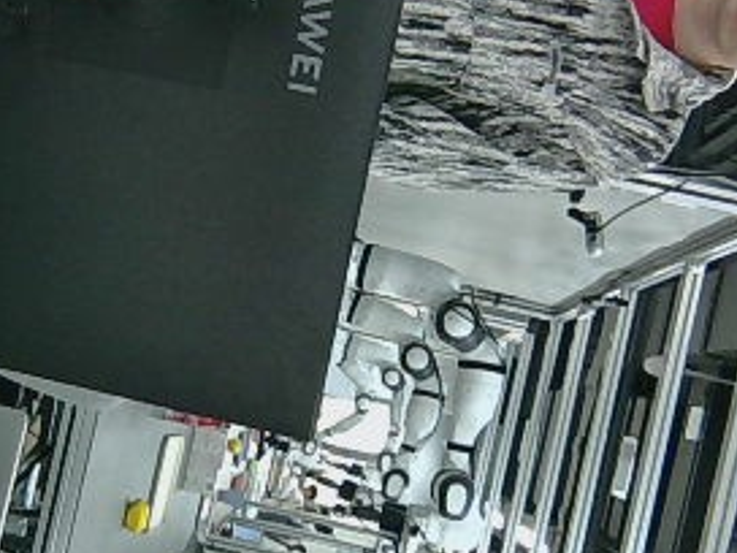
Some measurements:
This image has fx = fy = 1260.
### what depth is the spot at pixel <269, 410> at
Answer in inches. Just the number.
31.5

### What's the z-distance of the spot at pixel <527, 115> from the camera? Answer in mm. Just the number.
1626

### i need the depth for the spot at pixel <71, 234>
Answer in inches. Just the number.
32.0

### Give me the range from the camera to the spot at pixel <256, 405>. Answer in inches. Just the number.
31.5

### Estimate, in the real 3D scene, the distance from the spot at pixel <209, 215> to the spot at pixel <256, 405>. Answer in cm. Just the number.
12.4

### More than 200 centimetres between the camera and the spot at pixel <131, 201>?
Nope

